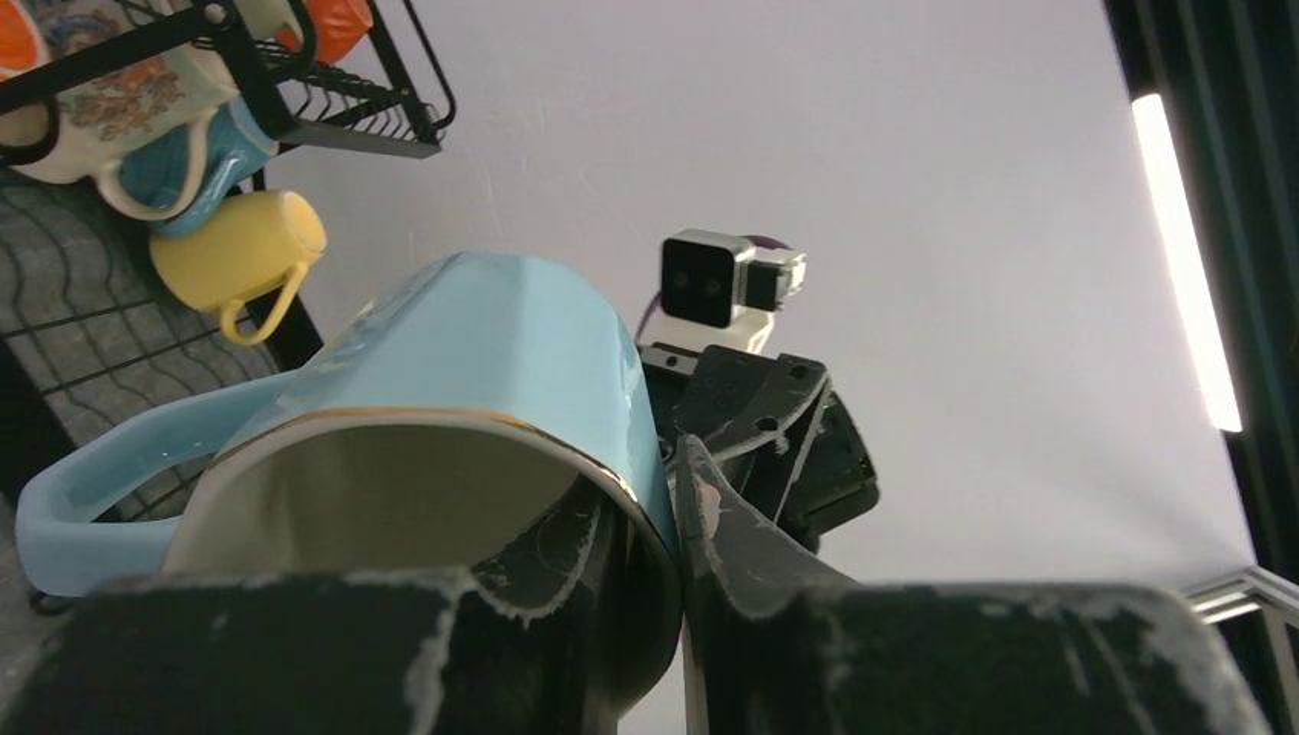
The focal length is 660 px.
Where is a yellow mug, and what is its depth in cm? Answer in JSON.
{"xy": [245, 256], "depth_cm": 50.6}
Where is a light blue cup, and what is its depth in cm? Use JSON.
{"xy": [164, 182], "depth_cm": 46.1}
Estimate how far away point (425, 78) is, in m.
0.705
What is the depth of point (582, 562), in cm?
8.1
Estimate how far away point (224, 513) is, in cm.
10.7
